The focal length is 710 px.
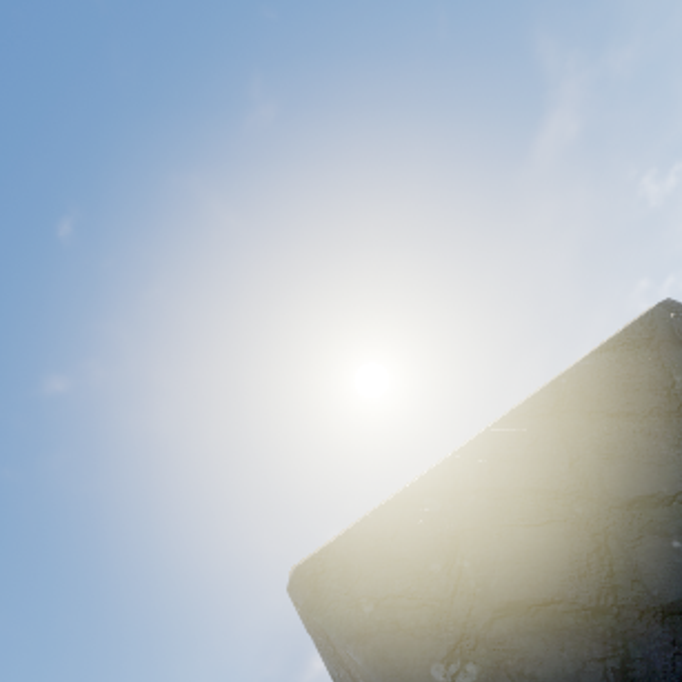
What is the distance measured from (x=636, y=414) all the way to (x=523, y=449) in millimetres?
283

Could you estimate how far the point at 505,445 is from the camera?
166cm

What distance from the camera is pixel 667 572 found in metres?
1.33

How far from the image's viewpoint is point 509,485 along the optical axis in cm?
156

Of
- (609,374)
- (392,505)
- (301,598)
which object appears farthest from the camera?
(609,374)

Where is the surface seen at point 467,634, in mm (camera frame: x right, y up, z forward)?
(232, -556, 1264)

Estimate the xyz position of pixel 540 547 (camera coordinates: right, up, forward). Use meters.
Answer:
(0.40, -0.43, 1.41)

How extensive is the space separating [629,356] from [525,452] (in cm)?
44

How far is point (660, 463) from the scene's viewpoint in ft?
5.12

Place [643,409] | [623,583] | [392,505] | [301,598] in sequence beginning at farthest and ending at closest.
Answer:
[643,409]
[392,505]
[301,598]
[623,583]

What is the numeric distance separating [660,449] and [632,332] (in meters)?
0.44

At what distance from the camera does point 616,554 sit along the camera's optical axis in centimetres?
138

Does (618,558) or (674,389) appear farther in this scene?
(674,389)

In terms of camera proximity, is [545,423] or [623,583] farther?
[545,423]

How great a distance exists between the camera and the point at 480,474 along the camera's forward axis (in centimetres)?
159

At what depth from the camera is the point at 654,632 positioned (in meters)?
1.23

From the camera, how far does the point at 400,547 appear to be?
4.75 ft

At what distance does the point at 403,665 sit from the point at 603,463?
0.66 meters

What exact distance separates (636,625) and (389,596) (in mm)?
451

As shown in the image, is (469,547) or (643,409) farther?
(643,409)

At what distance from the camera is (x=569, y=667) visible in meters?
1.19

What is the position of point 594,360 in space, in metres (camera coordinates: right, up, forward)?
(0.63, -0.08, 1.87)

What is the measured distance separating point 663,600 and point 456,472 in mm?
500
